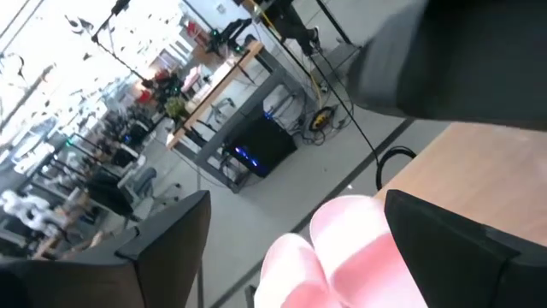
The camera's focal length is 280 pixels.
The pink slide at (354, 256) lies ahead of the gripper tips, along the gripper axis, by 10.7 cm.
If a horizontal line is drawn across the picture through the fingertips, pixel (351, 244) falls below it.
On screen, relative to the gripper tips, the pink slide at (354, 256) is lower.
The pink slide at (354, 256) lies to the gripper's right.
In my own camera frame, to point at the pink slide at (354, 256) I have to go down.
